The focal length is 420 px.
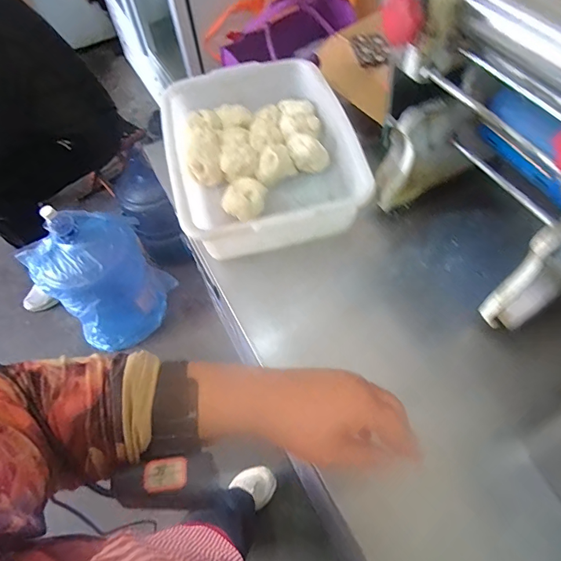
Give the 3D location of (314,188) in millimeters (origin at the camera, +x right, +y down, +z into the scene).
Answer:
(56, -153, 697)

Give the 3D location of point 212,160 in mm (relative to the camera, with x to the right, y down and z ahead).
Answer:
(-108, -190, 669)

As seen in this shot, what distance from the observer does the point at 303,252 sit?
2.884ft

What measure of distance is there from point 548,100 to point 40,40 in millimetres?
1203

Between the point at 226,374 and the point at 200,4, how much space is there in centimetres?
121.4

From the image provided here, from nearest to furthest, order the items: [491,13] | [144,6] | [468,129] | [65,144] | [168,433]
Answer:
[168,433] → [491,13] → [468,129] → [65,144] → [144,6]

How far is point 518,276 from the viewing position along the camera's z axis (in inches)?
19.02

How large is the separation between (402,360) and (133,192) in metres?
1.054

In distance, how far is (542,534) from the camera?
0.454 metres

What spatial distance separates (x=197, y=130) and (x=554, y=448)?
669 mm

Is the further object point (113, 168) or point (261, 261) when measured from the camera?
point (113, 168)

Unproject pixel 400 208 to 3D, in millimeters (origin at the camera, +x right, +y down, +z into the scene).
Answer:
(186, -111, 655)

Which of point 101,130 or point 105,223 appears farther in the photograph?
point 101,130

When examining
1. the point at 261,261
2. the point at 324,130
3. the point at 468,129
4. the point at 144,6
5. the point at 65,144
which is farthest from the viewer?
the point at 144,6

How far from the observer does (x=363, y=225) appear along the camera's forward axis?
69.9 cm

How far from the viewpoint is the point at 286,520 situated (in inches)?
44.25

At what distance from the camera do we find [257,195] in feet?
2.124

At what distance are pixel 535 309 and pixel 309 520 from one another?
2.969 feet

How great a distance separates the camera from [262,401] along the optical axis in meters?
0.307

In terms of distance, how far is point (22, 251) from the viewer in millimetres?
1147

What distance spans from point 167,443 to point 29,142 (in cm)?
124.8

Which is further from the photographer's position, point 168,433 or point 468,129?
point 468,129

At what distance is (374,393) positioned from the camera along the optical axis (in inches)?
12.37
